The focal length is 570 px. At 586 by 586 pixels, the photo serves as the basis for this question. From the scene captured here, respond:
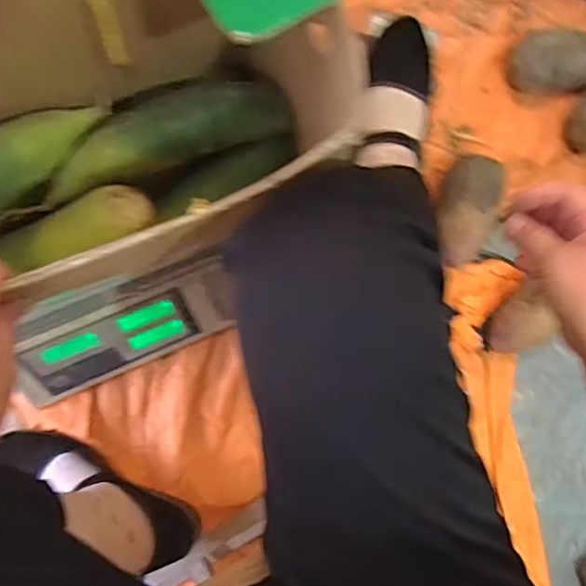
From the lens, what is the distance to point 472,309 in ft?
2.323

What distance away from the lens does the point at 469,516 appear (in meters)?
0.299

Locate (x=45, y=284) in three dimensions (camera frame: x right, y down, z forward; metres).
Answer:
(-0.131, -0.003, 0.314)

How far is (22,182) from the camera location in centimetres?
48.3

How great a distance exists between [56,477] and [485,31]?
2.372 ft

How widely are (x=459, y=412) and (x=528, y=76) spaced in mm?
530

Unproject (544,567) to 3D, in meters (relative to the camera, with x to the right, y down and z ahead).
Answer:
(0.332, 0.364, 0.707)

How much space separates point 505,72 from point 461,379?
38.7 cm

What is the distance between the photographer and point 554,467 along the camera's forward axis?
715 millimetres

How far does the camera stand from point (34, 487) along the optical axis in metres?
0.460

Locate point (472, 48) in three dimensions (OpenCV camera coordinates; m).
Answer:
(0.223, -0.298, 0.724)

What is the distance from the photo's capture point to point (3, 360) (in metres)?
0.310

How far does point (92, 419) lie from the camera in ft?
2.146

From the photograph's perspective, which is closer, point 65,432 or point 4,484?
point 4,484

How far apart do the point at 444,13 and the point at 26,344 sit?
0.615 metres

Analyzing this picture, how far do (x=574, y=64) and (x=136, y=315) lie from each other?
0.599 metres

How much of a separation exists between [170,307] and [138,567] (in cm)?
26.1

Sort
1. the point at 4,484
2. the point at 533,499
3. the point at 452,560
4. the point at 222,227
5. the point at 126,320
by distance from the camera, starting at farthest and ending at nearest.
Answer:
the point at 533,499, the point at 126,320, the point at 4,484, the point at 222,227, the point at 452,560

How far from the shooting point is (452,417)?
0.303m

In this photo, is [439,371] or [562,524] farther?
[562,524]

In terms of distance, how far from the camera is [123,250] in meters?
0.324

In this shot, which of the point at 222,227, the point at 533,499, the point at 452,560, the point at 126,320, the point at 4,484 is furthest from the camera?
the point at 533,499

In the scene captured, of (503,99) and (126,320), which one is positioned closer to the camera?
(126,320)
